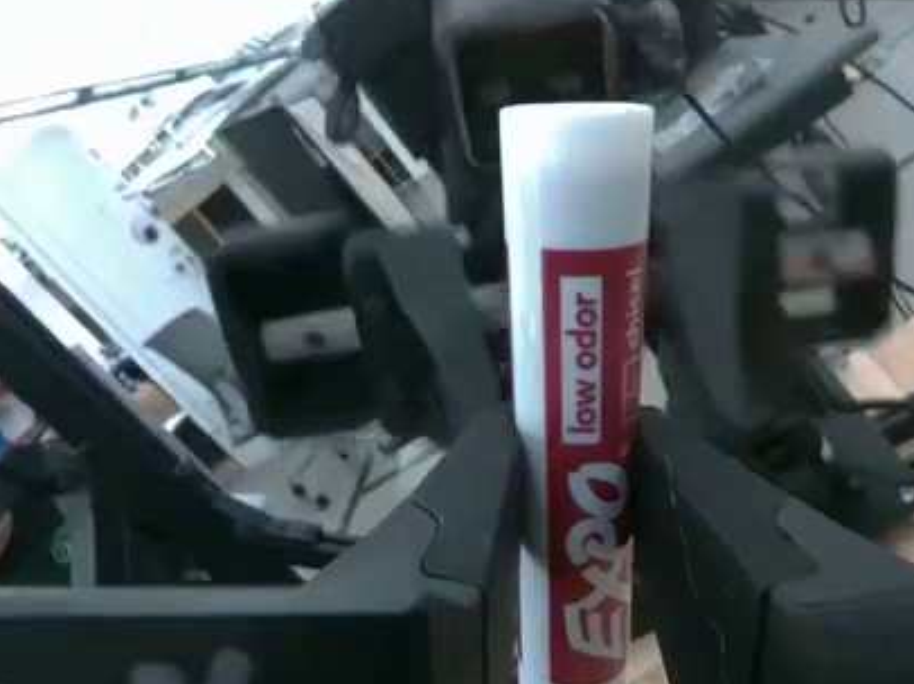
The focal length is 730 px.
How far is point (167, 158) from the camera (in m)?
4.13
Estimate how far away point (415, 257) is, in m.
0.18
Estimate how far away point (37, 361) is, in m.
0.46
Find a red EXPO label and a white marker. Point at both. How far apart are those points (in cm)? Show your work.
Red EXPO label: at (593, 277), depth ~ 8.3 cm
White marker: at (572, 145), depth ~ 7.8 cm
Offset in the image plane ~ 1.4 cm
Depth offset = 8.3 - 7.8 = 0.5 cm
Distance = sqrt(offset in the image plane**2 + depth offset**2) = sqrt(1.4**2 + 0.5**2) = 1.5 cm
